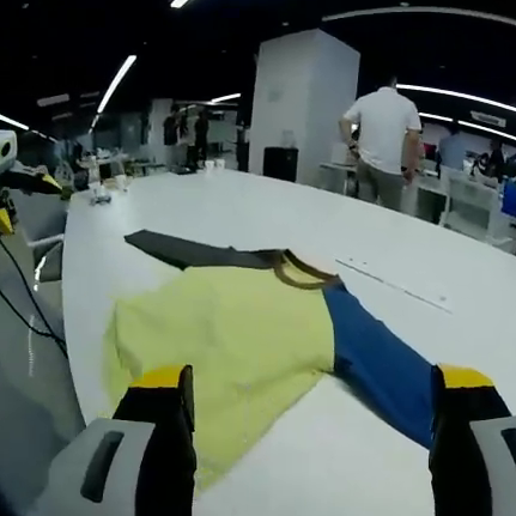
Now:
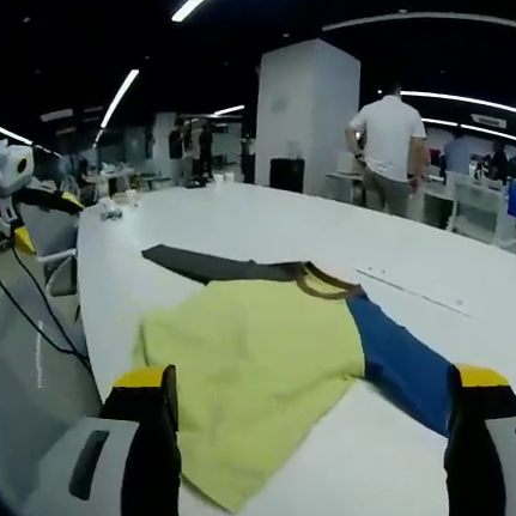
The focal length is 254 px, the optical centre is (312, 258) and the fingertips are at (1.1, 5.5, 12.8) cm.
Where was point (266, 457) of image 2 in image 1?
[226, 447]
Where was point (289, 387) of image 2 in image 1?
[252, 378]
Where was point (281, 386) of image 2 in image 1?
[247, 376]
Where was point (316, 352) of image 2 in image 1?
[286, 343]
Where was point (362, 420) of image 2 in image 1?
[329, 416]
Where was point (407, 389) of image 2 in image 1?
[377, 387]
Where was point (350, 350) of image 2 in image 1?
[321, 342]
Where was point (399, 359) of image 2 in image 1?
[374, 354]
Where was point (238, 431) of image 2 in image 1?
[199, 419]
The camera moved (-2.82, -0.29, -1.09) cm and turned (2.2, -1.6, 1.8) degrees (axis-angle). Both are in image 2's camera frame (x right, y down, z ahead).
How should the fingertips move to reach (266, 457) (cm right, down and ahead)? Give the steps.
Same point in image 1: (226, 447)
Lens distortion: too large to triangulate
Depth by eye ~ 19.0 cm
Right of the camera ~ -4.5 cm
Down from the camera ~ 19.7 cm
From the fingertips = (right, down, depth) - fingertips = (-4.5, 19.7, 19.0) - (1.1, 5.5, 12.8) = (-5.6, 14.2, 6.2) cm
Between the fingers? no
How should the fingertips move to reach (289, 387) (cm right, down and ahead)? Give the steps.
Same point in image 1: (252, 378)
Lens distortion: too large to triangulate
Depth by eye ~ 28.4 cm
Right of the camera ~ -2.8 cm
Down from the camera ~ 16.0 cm
From the fingertips = (right, down, depth) - fingertips = (-2.8, 16.0, 28.4) - (1.1, 5.5, 12.8) = (-3.9, 10.5, 15.6) cm
Between the fingers? no
